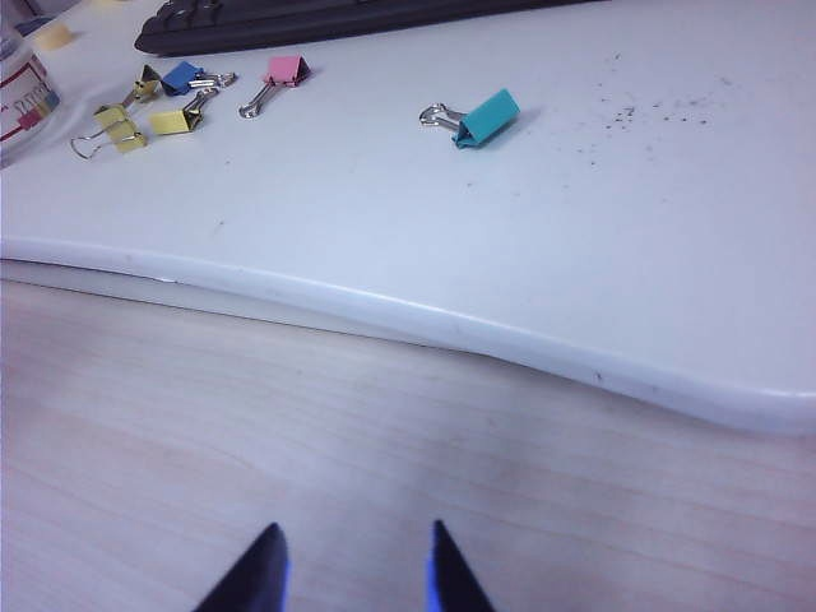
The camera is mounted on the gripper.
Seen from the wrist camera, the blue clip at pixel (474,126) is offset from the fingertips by 3cm to the right.
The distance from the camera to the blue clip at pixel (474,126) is 24cm.
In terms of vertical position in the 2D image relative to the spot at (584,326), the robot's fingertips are further down.
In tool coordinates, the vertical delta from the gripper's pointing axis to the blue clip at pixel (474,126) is 2cm up.
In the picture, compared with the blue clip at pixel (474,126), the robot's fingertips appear lower.
